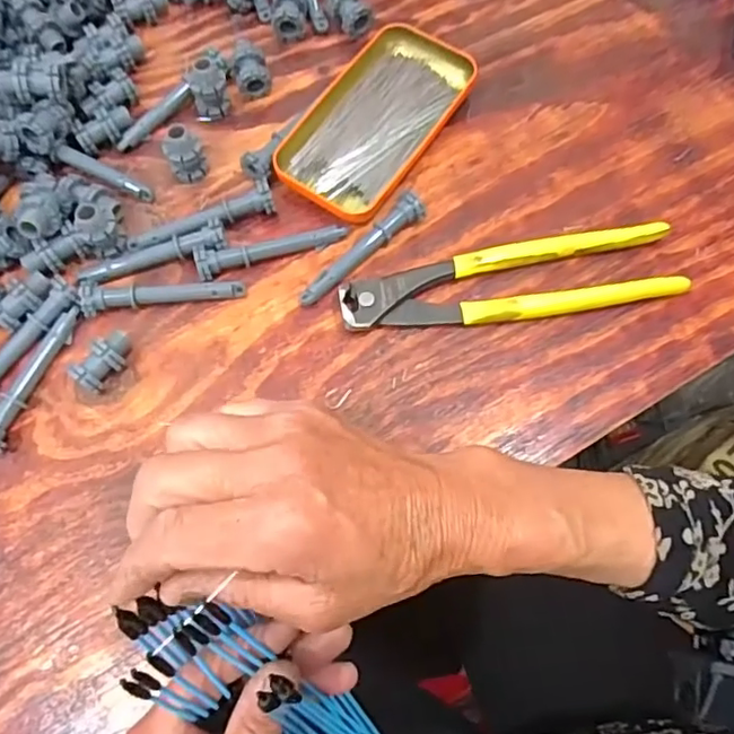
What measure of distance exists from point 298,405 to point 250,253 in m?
0.159

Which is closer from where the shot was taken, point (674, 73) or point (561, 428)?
point (561, 428)

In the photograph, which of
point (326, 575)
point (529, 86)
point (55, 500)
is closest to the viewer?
point (326, 575)

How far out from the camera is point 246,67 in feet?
1.443

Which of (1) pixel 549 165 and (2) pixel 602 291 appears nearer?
(2) pixel 602 291

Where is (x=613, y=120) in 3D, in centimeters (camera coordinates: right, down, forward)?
(16.7, -16.7, 43.5)

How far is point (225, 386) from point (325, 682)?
168mm

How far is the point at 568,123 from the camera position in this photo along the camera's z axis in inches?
17.18

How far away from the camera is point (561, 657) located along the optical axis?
0.625m

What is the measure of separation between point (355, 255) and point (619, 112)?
0.213 m

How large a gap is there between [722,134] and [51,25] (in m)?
0.459

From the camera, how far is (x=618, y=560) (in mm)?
267

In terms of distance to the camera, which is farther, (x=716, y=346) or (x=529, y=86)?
(x=529, y=86)

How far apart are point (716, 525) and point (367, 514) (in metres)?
0.149

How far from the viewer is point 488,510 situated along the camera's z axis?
260mm

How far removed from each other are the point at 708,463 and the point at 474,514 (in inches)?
25.21

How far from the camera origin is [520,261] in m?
0.388

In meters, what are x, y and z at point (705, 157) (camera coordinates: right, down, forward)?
(0.223, -0.138, 0.424)

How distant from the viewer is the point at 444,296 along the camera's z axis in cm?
39.3

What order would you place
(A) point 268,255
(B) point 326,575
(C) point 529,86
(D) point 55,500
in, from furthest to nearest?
1. (C) point 529,86
2. (A) point 268,255
3. (D) point 55,500
4. (B) point 326,575

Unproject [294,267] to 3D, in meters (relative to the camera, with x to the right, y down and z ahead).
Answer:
(-0.046, -0.063, 0.405)

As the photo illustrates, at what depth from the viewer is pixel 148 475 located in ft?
0.805

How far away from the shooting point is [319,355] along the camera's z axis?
15.11 inches
